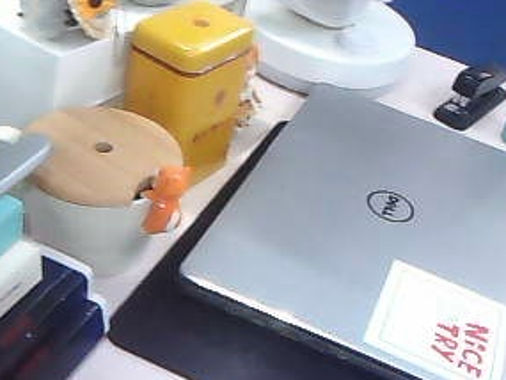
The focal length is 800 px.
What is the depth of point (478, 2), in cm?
264.6
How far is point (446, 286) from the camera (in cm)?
58.3
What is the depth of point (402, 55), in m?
0.855
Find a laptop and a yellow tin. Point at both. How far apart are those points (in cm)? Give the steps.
Laptop: at (368, 242), depth ≈ 60.3 cm
Yellow tin: at (187, 73), depth ≈ 56.6 cm
Difference in the image plane ≈ 17.9 cm
Depth difference = 60.3 - 56.6 = 3.7 cm
Distance = √(difference in the image plane² + depth difference²) = √(17.9² + 3.7²) = 18.3 cm
